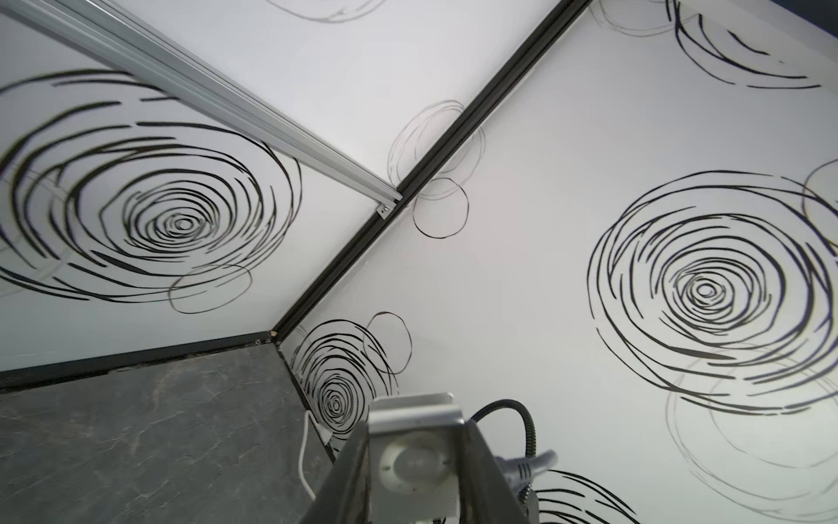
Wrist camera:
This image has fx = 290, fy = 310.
the grey plug at pixel (529, 467) side relative to gripper (left/right) ... right
remaining stroke from the jaw tips to the grey plug at pixel (529, 467) ... 0.8 centimeters
the grey plug at pixel (529, 467) above/below tool axis (wrist cam) ... down: 3.2 centimeters
